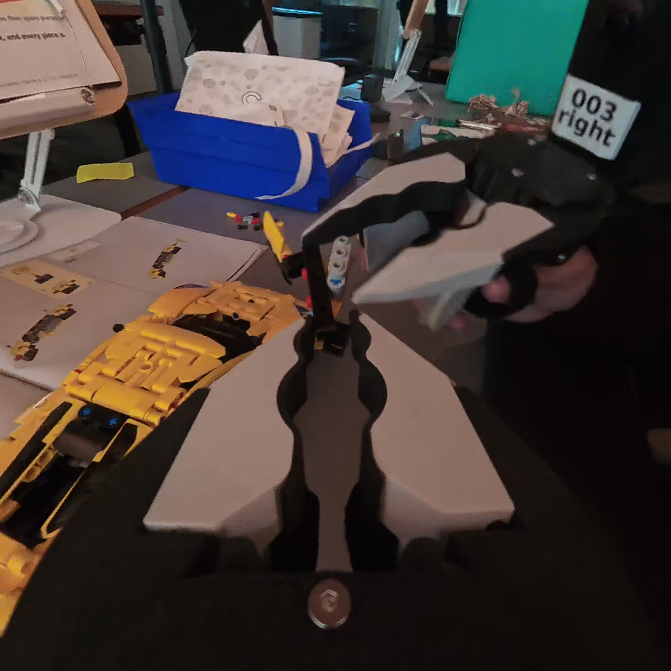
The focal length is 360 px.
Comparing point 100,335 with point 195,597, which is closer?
point 195,597

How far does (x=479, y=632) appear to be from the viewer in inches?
1.77

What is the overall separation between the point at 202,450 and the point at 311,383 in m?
0.209

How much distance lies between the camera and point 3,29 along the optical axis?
0.325 meters

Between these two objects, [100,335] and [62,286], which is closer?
[100,335]

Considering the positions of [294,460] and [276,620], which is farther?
[294,460]

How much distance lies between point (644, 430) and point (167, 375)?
294 mm

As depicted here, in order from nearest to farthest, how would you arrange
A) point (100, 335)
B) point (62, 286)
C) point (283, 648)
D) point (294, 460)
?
point (283, 648) < point (294, 460) < point (100, 335) < point (62, 286)

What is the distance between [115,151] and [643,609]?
3.136 m

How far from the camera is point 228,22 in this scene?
1.214m

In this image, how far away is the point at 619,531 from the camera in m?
0.182

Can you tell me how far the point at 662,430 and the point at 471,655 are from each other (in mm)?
345

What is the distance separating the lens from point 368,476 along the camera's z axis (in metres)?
0.079

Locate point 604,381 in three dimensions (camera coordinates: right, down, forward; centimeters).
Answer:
(19.6, 3.6, 26.2)

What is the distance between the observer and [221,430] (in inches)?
3.19

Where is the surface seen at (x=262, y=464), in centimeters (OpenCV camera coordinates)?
(-1.5, 2.7, 7.3)

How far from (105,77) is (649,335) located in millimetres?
558

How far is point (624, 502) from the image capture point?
0.637 feet

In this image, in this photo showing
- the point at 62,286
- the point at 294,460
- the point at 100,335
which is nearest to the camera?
the point at 294,460

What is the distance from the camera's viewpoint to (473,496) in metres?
0.066

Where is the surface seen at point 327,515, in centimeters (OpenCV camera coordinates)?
(-0.5, 10.7, 20.7)

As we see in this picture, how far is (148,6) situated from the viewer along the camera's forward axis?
606mm

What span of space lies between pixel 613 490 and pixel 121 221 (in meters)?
0.549
